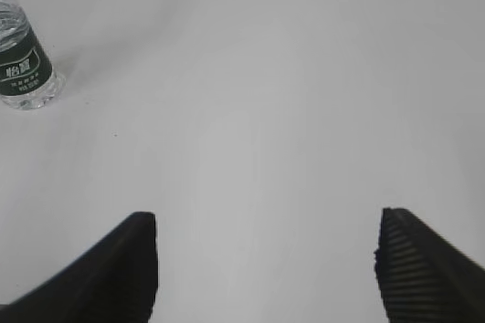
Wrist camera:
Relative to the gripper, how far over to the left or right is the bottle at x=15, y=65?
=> I'd say 21.2 centimetres to the left.
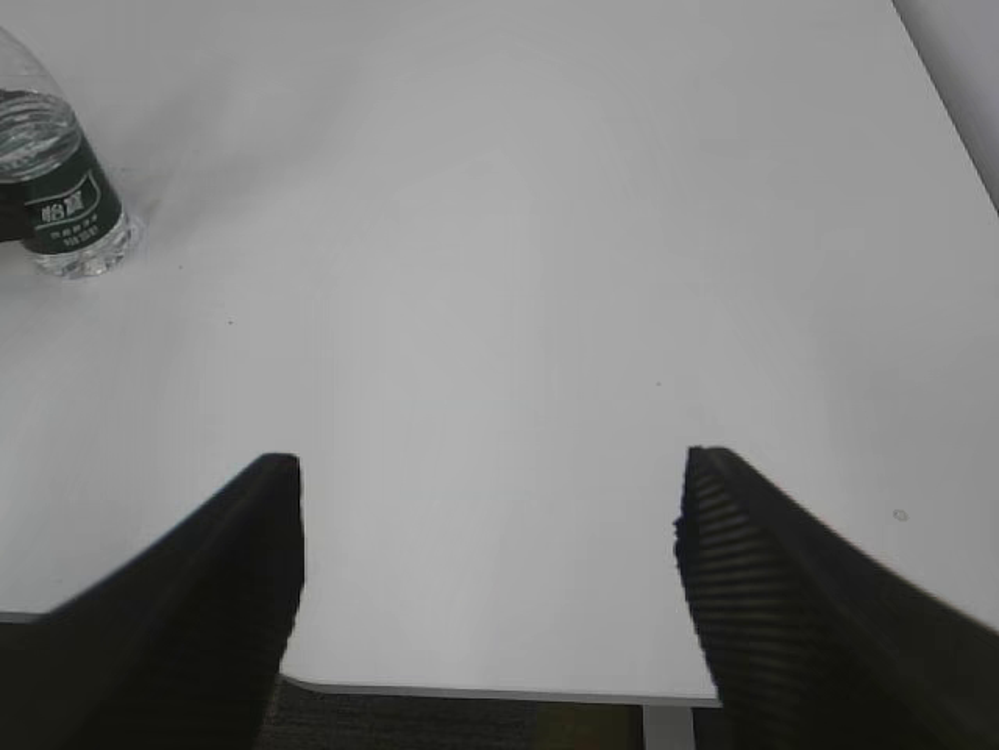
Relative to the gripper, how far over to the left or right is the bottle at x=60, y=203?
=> I'd say 21.2 centimetres to the left.
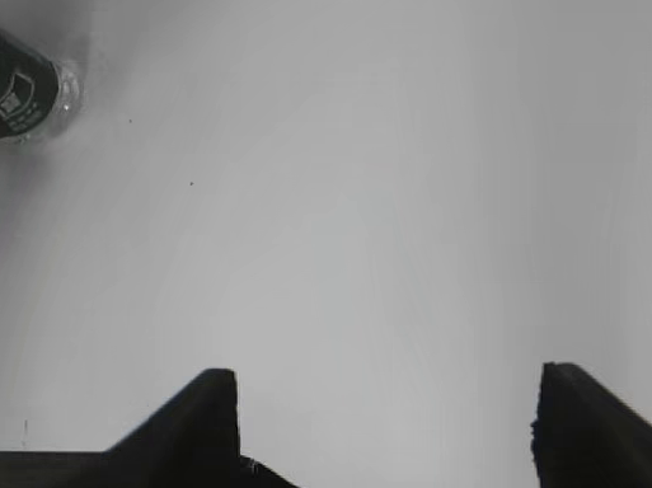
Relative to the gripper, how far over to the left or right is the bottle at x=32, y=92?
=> I'd say 18.3 centimetres to the left.
